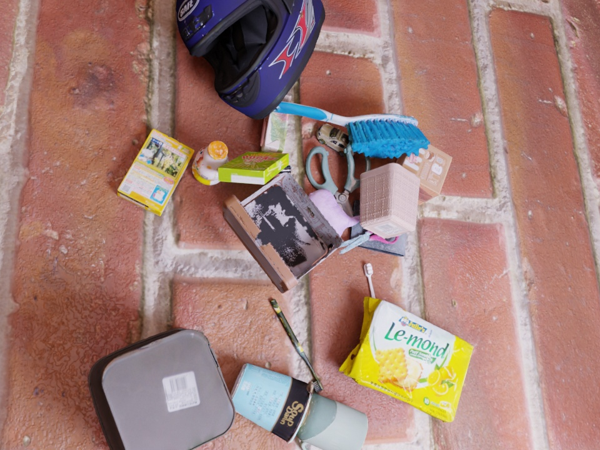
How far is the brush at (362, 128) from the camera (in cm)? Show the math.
Edge pixels: (274, 111), (418, 128)
Real size across the line of sight ≈ 27.9 cm
Apparent size = √((418 - 274)² + (128 - 111)²) = 145 px
Focal length ≈ 570 px
Distance from the camera = focal length × real size / apparent size = 570 × 27.9 / 145 = 109.7 cm
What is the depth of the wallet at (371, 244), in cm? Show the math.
Edge pixels: (352, 212), (405, 249)
Real size across the line of sight ≈ 13.0 cm
Apparent size = √((405 - 352)² + (249 - 212)²) = 65 px
Distance from the camera = focal length × real size / apparent size = 570 × 13.0 / 65 = 114.0 cm
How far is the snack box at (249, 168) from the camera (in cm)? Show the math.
Edge pixels: (218, 168), (285, 168)
Real size across the line of sight ≈ 12.1 cm
Apparent size = 285 - 218 = 67 px
Distance from the camera = focal length × real size / apparent size = 570 × 12.1 / 67 = 102.9 cm
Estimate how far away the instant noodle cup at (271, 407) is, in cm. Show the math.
Edge pixels: (234, 385), (305, 417)
Real size across the line of sight ≈ 13.0 cm
Apparent size = √((305 - 234)² + (417 - 385)²) = 78 px
Distance from the camera = focal length × real size / apparent size = 570 × 13.0 / 78 = 95.0 cm
